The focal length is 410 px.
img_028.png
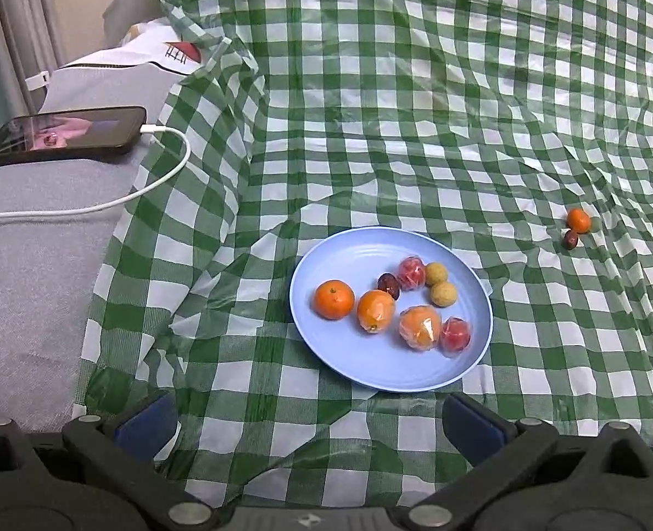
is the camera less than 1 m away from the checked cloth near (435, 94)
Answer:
yep
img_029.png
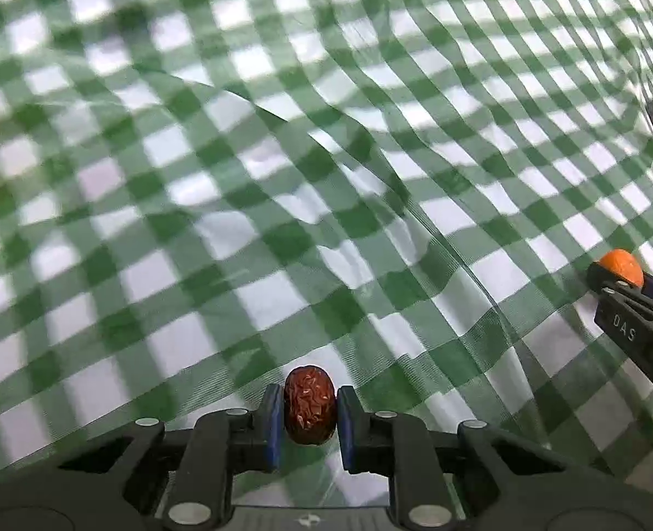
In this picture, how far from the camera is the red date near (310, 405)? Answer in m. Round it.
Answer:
approx. 0.13 m
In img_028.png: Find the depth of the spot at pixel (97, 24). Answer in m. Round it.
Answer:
approx. 0.74 m
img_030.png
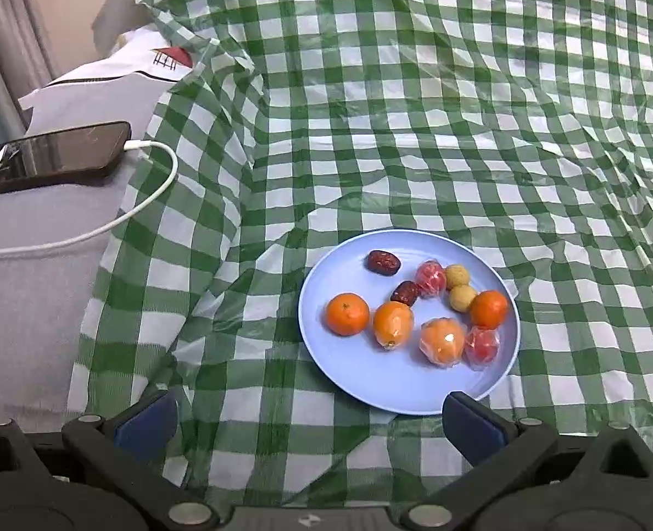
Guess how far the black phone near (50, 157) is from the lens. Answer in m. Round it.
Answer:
approx. 0.28 m
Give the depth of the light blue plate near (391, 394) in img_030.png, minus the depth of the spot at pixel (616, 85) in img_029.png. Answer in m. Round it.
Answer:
-0.10 m
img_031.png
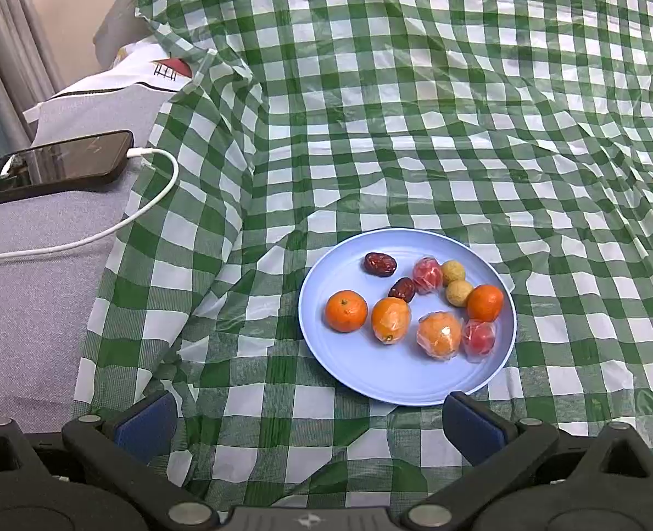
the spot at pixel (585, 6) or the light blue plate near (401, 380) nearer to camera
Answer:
the light blue plate near (401, 380)
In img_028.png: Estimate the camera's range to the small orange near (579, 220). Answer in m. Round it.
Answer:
approx. 0.51 m
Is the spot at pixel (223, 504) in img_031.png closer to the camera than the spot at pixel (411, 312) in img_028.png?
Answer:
yep
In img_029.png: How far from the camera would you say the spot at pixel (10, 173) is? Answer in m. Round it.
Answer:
approx. 0.26 m
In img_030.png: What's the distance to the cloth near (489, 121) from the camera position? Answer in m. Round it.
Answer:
approx. 0.59 m
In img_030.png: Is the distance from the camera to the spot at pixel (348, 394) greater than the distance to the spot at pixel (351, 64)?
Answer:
nope
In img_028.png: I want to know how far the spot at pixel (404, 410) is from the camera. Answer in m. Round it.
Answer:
approx. 0.33 m
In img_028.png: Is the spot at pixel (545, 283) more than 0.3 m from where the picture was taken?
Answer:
yep
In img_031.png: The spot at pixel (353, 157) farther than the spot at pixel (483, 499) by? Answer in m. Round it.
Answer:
approx. 0.50 m
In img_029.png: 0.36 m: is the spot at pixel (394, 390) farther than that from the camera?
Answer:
nope
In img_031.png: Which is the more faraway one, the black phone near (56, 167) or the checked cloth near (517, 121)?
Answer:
the checked cloth
